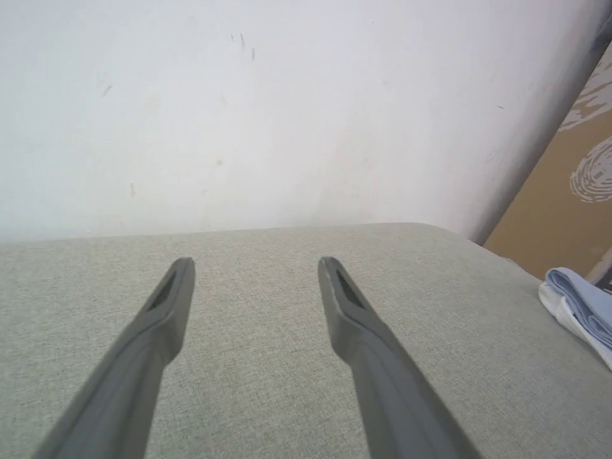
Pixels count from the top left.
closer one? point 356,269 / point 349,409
point 349,409
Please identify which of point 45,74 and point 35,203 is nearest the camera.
point 45,74
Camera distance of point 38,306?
20.1 centimeters
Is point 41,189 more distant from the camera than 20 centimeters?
yes
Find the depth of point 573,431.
23.6 centimeters
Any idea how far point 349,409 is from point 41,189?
43.1 centimeters
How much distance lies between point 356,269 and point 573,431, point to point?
20.0 centimeters
